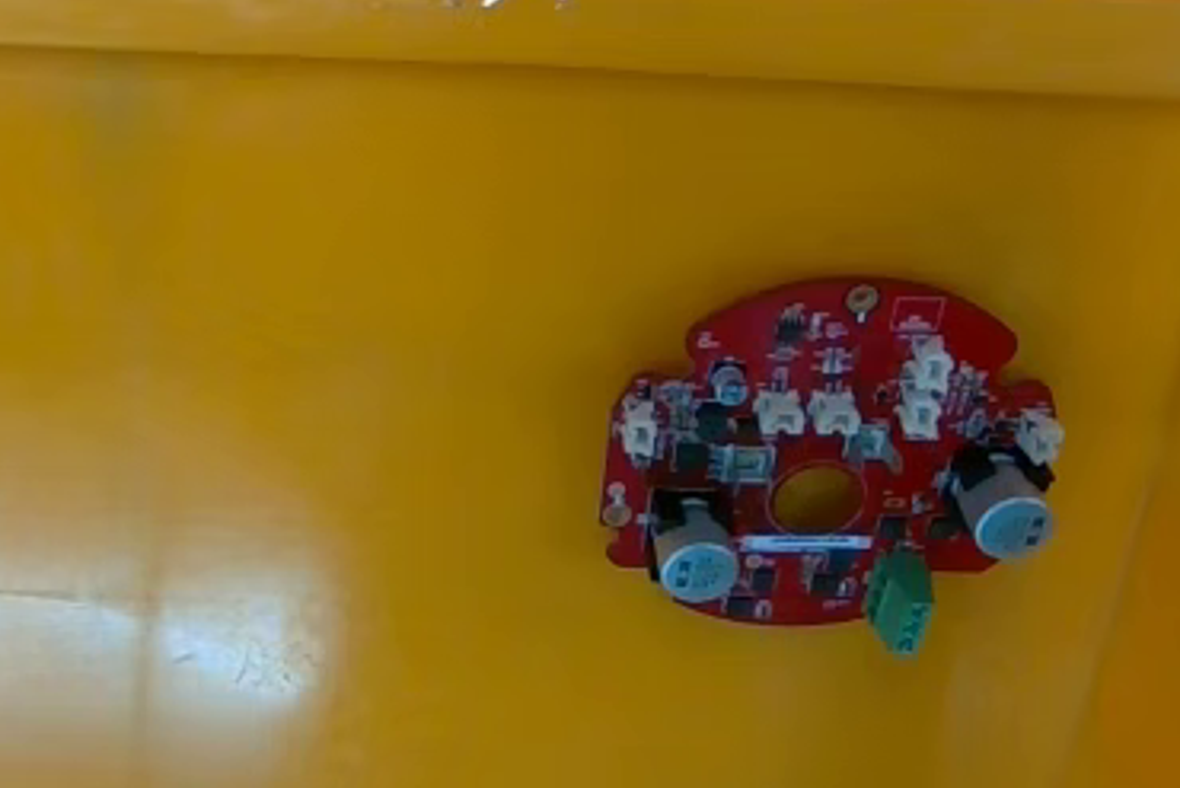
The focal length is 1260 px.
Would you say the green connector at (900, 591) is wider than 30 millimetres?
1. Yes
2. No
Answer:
2.
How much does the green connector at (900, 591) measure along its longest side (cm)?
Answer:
2.1 centimetres
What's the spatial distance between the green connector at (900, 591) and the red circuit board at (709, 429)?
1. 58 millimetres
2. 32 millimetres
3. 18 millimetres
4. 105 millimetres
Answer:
1.
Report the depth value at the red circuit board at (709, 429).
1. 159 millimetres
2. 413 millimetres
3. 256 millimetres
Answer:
3.
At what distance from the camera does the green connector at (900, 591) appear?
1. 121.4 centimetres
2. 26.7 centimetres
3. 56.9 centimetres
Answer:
2.
